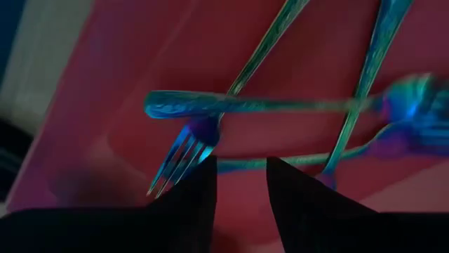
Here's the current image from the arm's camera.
For the jaws to point directly at the teal forks at (259, 105), the camera frame direction is up.
Along the gripper's pointing direction, the teal forks at (259, 105) lies ahead of the fingertips by 1.4 inches.
In the left-right direction, the teal forks at (259, 105) is displaced from the claw by 0.4 inches right.
